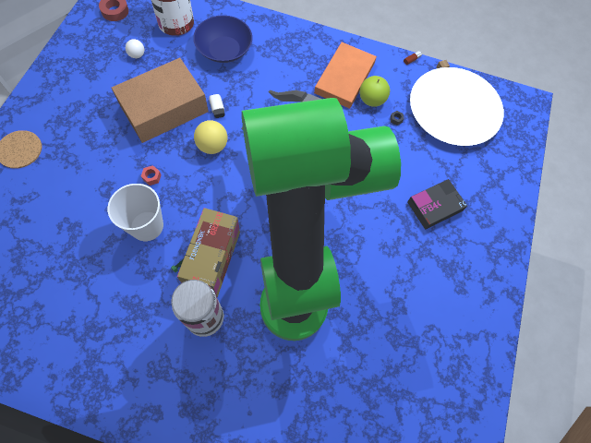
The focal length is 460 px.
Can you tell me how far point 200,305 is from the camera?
68.0 cm

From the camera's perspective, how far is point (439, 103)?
1.021 meters

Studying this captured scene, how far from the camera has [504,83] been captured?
105.8cm

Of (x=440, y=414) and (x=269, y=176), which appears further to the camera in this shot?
(x=440, y=414)

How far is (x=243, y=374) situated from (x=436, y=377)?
0.336 meters

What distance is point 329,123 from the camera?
0.457 meters

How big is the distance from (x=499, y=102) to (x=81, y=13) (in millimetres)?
976

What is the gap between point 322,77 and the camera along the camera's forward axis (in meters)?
1.007

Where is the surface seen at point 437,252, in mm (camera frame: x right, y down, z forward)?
(276, 60, 890)

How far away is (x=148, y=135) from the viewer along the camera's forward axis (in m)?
0.936

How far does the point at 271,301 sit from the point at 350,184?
0.190 meters

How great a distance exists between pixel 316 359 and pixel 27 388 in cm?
48.5

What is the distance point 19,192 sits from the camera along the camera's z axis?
0.891 metres

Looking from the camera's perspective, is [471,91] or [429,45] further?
[429,45]

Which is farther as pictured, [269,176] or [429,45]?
[429,45]

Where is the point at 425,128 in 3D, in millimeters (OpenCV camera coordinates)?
(275, -197, 972)

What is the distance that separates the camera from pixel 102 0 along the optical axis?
106.3 cm
